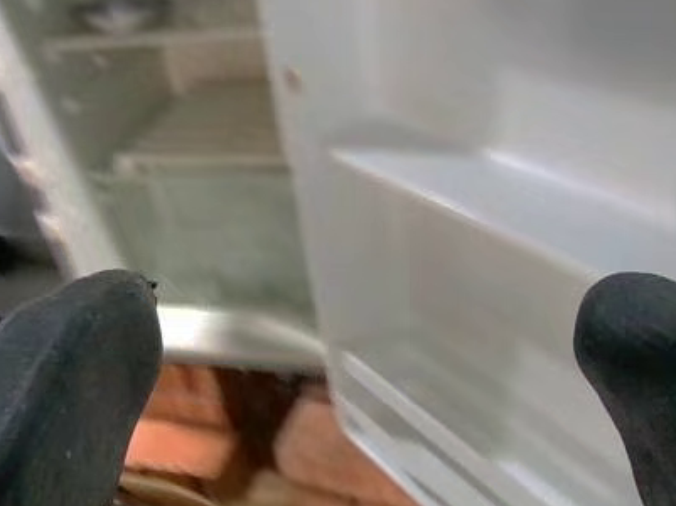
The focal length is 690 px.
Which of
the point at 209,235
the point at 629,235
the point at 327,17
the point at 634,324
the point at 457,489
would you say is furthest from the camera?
the point at 209,235

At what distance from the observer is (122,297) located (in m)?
0.085

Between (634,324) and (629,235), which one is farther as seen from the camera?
(629,235)

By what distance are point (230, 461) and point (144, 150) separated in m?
0.442

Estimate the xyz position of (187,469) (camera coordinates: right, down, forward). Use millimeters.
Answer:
(-210, 302, 939)

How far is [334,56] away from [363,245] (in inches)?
5.91

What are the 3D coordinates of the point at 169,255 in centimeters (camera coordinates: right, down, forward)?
(-22.7, 0.4, 91.2)

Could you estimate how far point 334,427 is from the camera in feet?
2.751

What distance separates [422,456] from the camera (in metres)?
0.605

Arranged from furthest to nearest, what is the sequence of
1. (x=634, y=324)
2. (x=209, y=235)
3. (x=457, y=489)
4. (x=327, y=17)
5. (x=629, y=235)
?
1. (x=209, y=235)
2. (x=457, y=489)
3. (x=327, y=17)
4. (x=629, y=235)
5. (x=634, y=324)

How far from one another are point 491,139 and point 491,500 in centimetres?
29.8

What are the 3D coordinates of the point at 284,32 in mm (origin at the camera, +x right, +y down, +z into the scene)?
(-38, -151, 472)

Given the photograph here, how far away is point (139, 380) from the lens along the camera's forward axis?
93 mm

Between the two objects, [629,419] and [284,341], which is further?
[284,341]

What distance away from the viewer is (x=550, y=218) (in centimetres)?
39.2

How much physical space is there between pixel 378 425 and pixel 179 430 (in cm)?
45.5

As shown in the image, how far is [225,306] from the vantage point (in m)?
0.940

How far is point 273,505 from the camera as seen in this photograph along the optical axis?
0.941m

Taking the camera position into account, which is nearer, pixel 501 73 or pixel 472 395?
pixel 501 73

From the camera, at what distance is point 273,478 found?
0.978m

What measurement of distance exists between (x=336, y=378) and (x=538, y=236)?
330 mm

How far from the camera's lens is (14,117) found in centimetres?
73.9

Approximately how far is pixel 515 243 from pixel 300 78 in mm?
198
